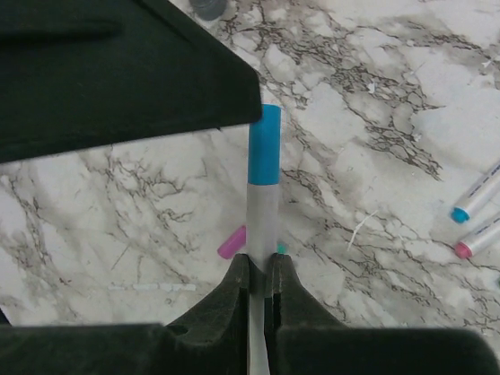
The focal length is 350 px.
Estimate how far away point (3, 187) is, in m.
0.37
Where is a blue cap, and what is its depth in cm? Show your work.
Position in the image: (265, 132)
Edge pixels: (263, 185), (265, 104)
Span in the image = sqrt((265 - 263)^2 + (185 - 104)^2) = 81 px
Actual span: about 3.0 cm
Depth = focal length * actual span / span in the image = 350 * 3.0 / 81 = 13.0 cm
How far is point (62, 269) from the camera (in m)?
0.34
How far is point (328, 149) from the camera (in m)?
0.29
